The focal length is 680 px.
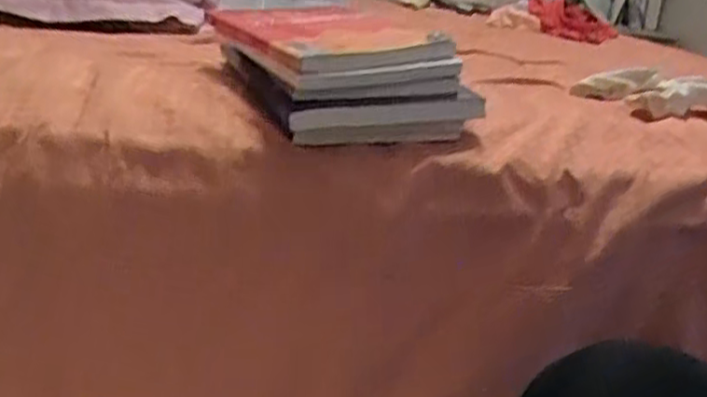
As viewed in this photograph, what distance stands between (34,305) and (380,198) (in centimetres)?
29.7

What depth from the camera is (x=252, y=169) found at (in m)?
0.530

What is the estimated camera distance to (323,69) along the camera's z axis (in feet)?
1.693

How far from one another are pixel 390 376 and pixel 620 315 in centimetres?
20.1

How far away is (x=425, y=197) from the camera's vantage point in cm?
54.4

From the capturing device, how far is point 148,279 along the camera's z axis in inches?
22.49

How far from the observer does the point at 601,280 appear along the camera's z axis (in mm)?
562

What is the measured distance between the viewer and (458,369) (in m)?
0.573

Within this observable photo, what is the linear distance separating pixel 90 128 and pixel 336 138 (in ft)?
0.652

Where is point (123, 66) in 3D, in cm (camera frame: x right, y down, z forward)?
(-24.0, -13.8, 71.0)

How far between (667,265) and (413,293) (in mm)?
213

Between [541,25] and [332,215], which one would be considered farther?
[541,25]

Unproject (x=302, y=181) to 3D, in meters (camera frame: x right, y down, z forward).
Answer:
(-0.040, -0.014, 0.541)

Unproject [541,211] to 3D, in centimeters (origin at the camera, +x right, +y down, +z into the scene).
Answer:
(15.4, 1.0, 55.7)

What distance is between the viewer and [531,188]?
0.553 m

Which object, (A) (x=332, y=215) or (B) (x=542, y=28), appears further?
(B) (x=542, y=28)

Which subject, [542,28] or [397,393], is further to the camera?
[542,28]

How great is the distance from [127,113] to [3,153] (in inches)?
3.75

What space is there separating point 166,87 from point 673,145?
0.484m

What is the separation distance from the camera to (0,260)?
0.524m

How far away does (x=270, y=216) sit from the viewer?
21.71 inches
